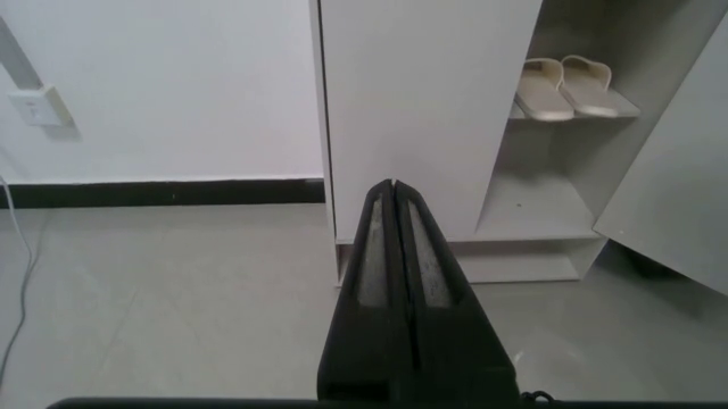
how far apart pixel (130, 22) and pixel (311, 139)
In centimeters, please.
38.7
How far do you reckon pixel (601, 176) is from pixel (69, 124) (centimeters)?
107.2
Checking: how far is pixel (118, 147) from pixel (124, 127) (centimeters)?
5.8
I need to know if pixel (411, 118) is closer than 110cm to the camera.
Yes
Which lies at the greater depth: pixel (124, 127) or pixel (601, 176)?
pixel (124, 127)
